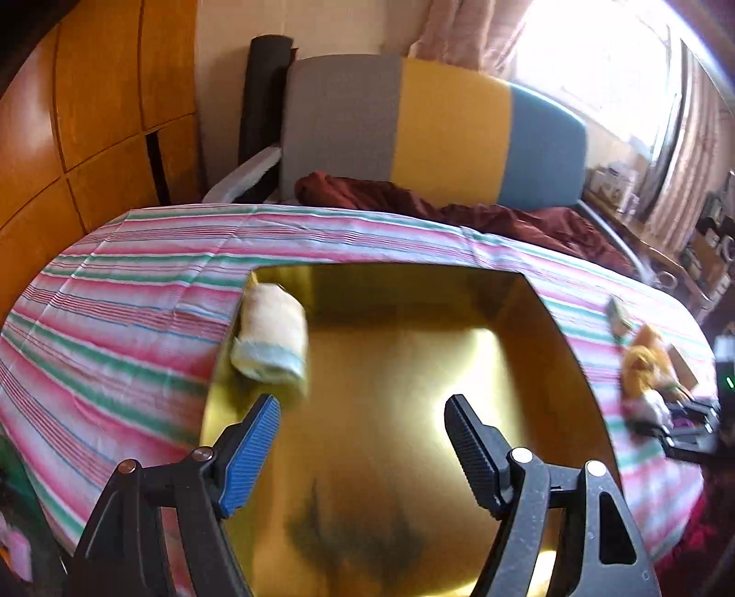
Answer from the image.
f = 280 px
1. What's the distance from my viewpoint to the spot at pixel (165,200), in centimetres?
82.2
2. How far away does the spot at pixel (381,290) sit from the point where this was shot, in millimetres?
269
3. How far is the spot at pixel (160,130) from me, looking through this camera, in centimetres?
65.6
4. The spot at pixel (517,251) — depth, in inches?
15.4
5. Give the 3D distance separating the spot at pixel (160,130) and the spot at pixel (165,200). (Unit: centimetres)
28.9
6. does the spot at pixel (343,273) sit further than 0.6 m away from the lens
no
